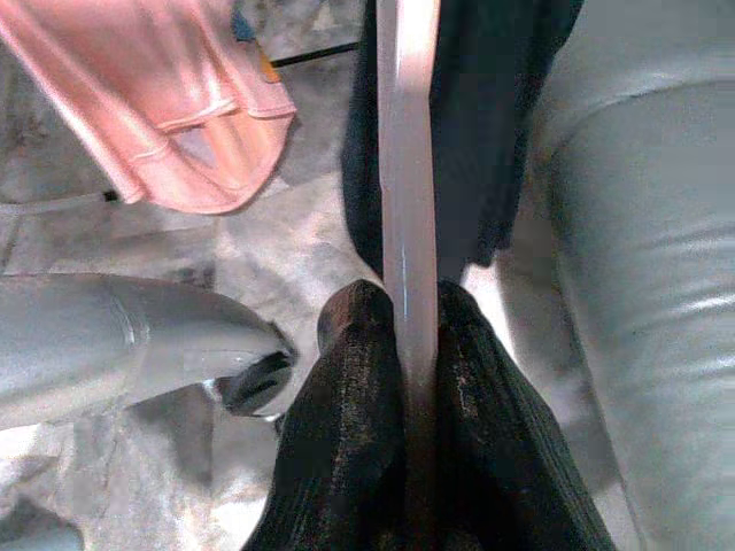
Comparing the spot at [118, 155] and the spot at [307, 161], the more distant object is the spot at [307, 161].
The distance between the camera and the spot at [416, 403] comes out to 6.9 cm.
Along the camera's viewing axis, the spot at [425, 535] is 6.6 cm out.
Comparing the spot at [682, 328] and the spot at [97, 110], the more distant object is the spot at [97, 110].
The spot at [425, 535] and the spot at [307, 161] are 101.1 cm apart.
